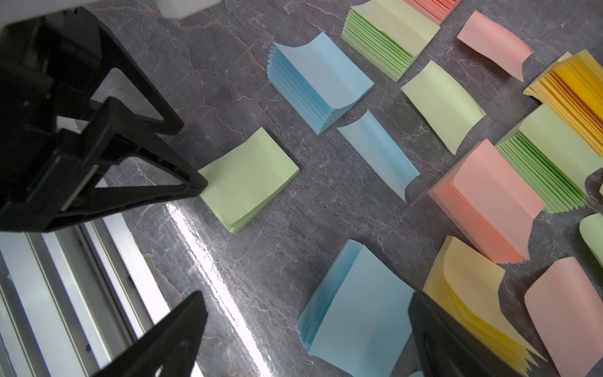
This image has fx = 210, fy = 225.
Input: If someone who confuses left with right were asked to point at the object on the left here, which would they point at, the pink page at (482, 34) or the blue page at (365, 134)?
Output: the pink page
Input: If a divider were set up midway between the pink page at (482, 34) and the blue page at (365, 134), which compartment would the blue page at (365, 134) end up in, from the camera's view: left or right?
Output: left
